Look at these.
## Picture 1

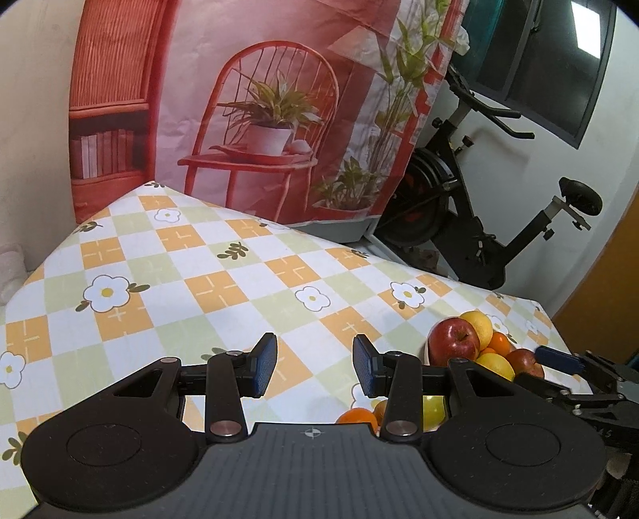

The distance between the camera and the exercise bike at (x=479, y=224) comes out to 100.2 centimetres.
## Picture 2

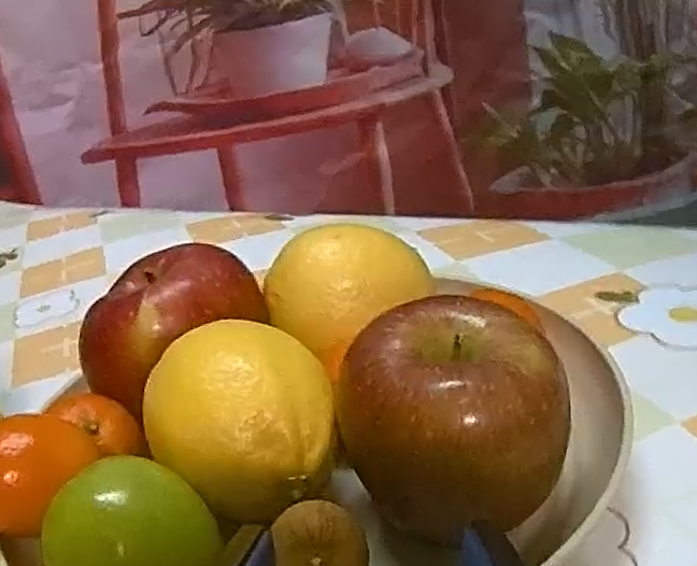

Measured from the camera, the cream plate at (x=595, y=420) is 22.6 centimetres away.
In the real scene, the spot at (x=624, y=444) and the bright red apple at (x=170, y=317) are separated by 14.4 centimetres, point to point.
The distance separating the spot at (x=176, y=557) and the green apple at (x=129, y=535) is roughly 1.2 centimetres.
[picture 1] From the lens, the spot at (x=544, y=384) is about 17.0 centimetres away.
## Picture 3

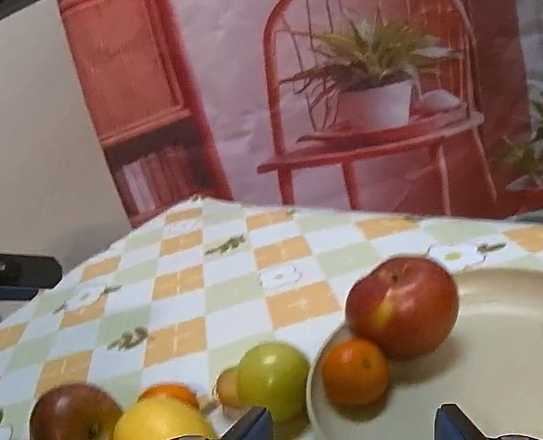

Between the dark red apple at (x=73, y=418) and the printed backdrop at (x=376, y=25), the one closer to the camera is the dark red apple.
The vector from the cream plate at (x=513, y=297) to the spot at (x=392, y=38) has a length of 70.9 centimetres.
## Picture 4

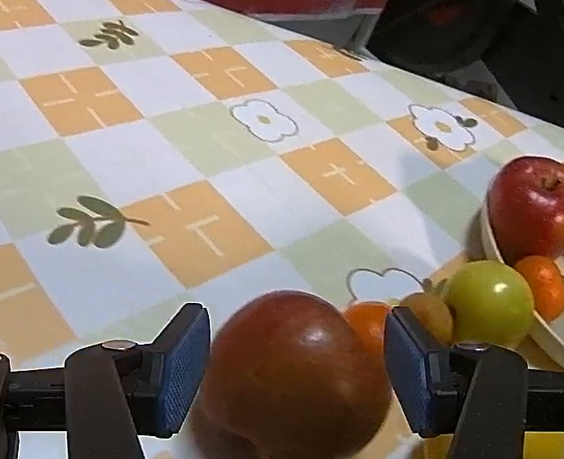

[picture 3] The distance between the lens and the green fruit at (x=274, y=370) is 27.2 centimetres.
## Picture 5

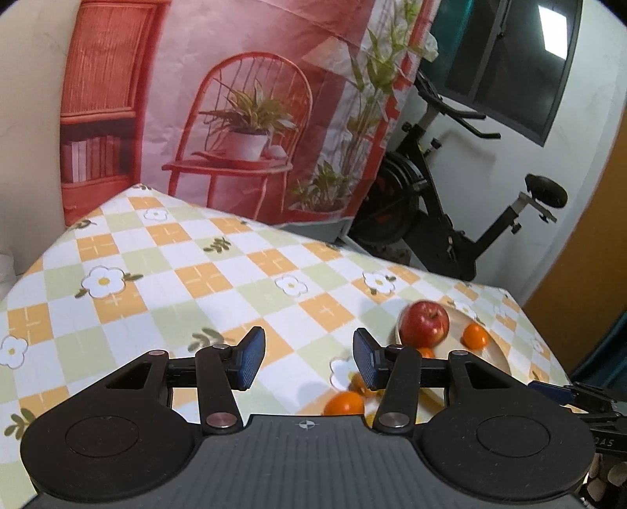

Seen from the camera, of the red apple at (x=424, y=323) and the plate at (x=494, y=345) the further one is the plate.
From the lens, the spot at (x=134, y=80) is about 46.7 centimetres away.
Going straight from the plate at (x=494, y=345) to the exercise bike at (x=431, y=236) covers 98.4 centimetres.
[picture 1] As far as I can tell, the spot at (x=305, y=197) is 100.4 centimetres from the camera.
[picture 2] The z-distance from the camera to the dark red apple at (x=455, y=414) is 18.1 centimetres.
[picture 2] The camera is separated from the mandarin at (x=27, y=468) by 20.0 centimetres.
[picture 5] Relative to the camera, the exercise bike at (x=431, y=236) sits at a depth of 127.1 centimetres.
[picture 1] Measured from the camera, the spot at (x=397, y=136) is 107.2 centimetres away.
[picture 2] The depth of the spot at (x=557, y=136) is 105.9 centimetres.
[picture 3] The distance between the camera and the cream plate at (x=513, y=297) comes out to 30.7 centimetres.
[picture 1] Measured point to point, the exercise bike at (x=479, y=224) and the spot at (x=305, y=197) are 66.5 centimetres apart.
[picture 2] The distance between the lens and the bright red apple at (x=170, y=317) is 25.3 centimetres.
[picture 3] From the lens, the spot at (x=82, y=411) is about 25.9 centimetres away.
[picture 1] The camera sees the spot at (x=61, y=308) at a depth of 21.9 centimetres.
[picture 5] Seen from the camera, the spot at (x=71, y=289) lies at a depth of 24.3 centimetres.
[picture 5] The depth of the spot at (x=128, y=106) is 49.7 centimetres.
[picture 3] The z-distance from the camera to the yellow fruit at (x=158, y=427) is 23.8 centimetres.
